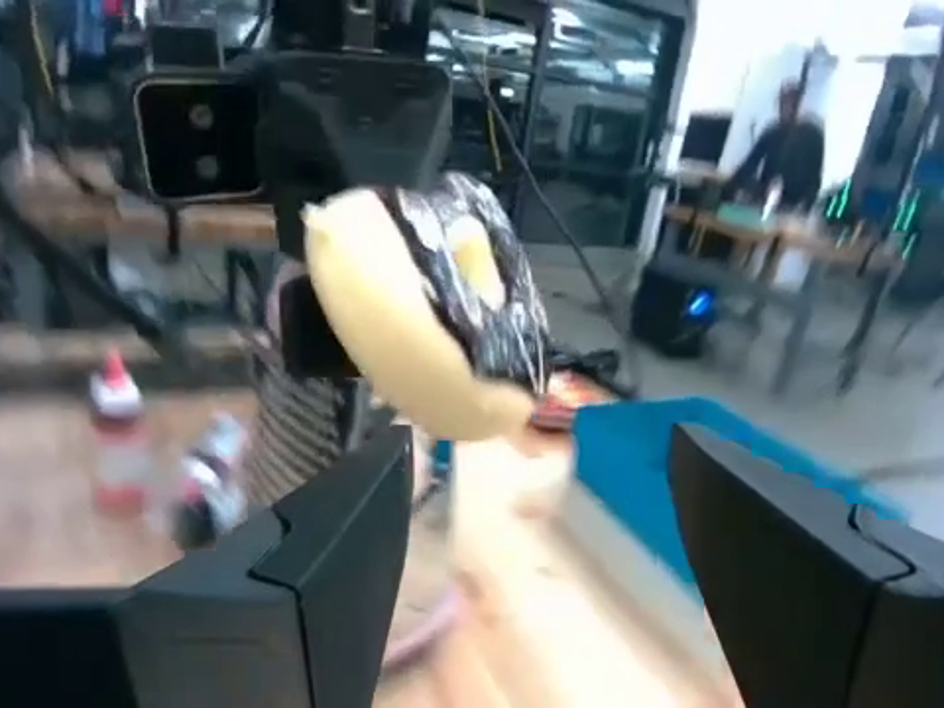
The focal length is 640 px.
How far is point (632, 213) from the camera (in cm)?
575.9
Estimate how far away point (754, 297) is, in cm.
360.5
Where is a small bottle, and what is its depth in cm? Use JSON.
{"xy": [126, 453], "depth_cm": 46.4}
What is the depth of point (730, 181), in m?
4.345
